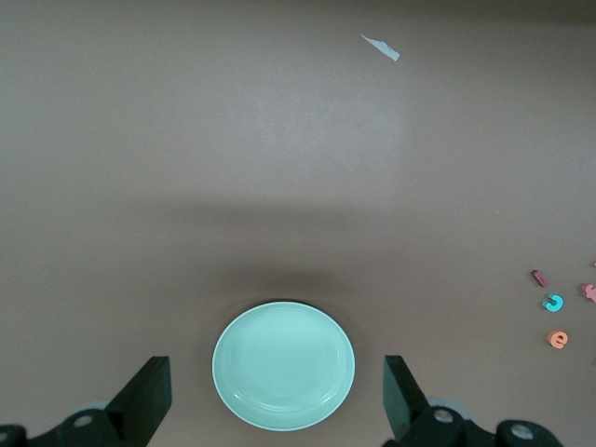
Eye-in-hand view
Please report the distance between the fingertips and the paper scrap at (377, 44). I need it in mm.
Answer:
424 mm
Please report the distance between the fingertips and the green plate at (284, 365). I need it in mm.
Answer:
382 mm
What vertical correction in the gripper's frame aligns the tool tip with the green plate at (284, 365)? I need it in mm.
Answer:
168 mm down
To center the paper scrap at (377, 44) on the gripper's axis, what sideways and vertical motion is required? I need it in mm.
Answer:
106 mm right, 267 mm up
